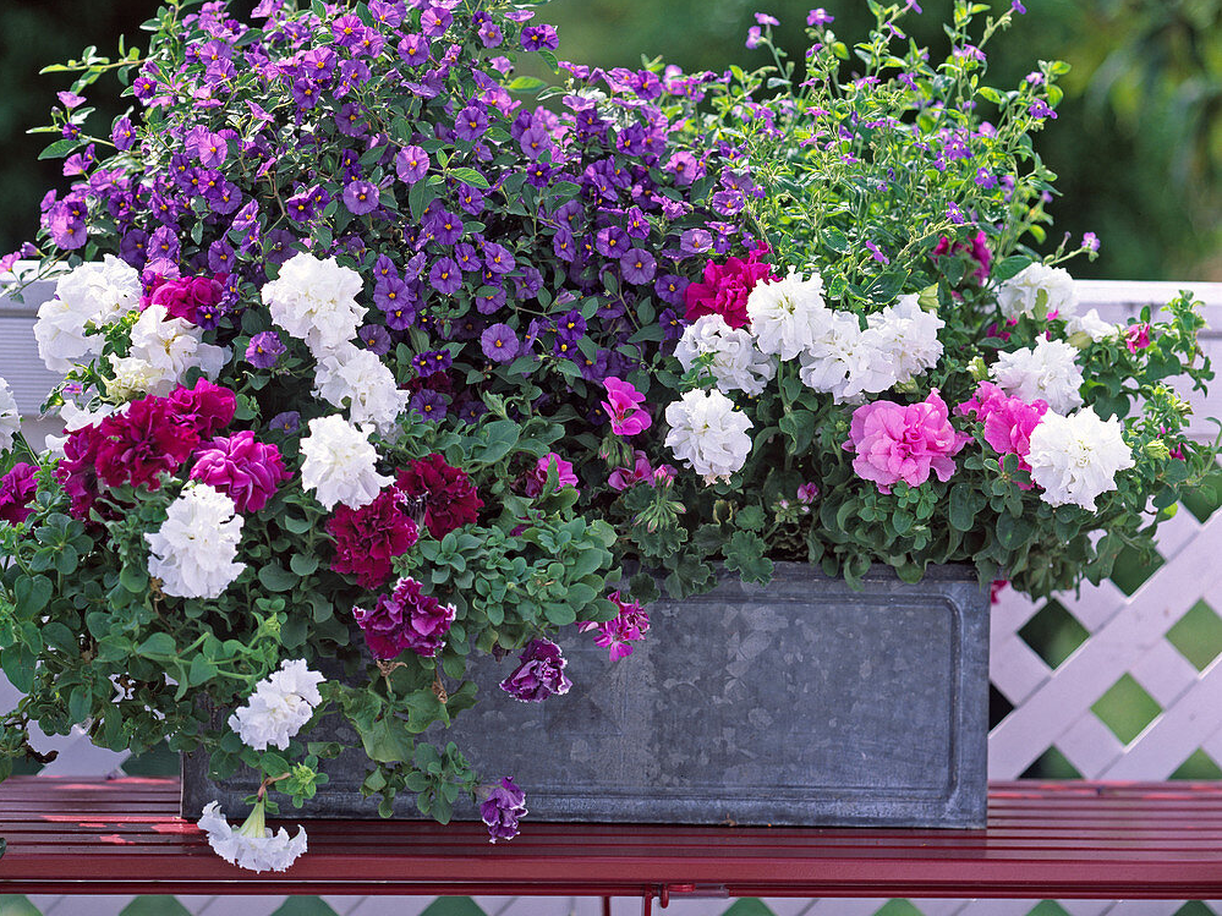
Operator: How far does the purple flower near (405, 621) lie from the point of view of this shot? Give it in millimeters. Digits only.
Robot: 1303
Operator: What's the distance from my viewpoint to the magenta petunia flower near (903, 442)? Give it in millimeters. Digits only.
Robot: 1358
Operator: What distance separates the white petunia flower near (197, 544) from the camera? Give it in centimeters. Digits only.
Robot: 125.2
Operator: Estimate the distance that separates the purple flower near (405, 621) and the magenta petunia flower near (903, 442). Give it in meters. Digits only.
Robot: 0.357
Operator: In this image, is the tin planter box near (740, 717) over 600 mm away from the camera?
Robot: Yes.
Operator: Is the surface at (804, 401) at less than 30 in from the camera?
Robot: No.
